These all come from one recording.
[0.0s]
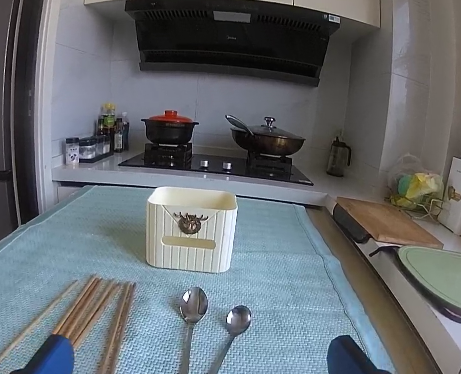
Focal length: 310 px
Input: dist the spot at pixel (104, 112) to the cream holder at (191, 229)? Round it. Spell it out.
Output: Forty-seven inches
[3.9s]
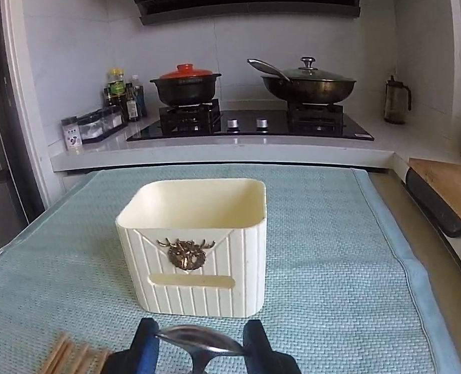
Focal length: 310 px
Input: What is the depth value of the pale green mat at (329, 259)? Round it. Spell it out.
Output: Seventeen inches
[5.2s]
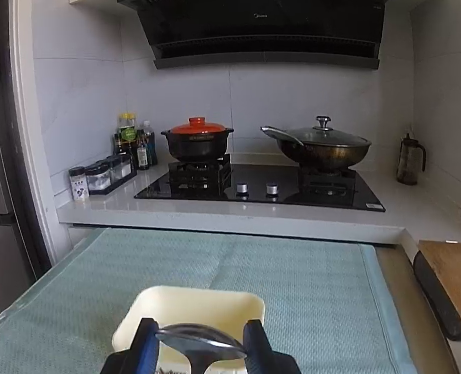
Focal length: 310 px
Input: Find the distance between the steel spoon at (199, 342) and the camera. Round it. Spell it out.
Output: Four inches
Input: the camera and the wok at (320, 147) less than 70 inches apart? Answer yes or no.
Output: Yes
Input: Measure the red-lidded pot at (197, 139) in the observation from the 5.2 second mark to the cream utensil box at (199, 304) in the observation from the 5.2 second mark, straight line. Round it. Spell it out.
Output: Twenty-seven inches
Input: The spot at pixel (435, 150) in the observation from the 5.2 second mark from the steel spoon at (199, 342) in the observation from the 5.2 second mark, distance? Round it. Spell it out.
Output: Forty-four inches
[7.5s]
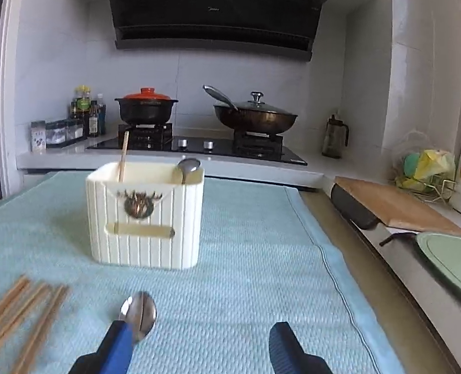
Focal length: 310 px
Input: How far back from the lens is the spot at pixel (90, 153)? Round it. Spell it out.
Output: Thirty-six inches
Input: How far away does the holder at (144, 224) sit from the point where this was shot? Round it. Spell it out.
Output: Fifteen inches
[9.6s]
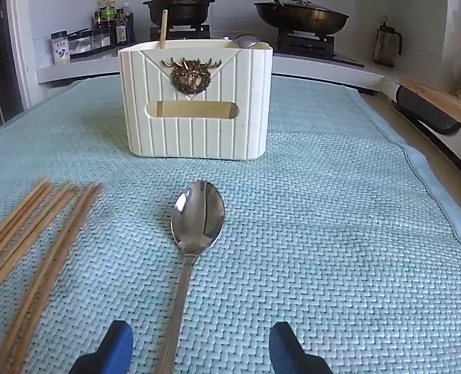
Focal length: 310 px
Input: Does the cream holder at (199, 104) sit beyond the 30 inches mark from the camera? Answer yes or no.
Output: No
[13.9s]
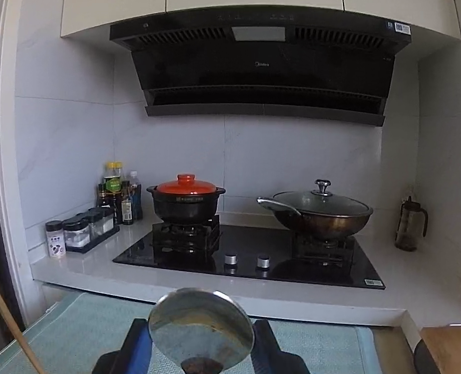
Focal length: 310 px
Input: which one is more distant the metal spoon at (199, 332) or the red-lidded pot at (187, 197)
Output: The red-lidded pot
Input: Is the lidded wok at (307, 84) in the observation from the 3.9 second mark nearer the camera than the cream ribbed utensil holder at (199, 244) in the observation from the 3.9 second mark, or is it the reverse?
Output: The cream ribbed utensil holder
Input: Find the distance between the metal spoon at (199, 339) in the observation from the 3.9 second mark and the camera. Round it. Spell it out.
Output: Four inches
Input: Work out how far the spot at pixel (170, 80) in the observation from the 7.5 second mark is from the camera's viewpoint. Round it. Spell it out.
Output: Fifty-five inches
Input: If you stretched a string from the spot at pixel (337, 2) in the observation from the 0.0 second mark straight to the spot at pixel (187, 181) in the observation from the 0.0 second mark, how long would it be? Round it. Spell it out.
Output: Thirty-nine inches
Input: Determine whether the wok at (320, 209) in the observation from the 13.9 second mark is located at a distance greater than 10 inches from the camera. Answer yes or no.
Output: Yes
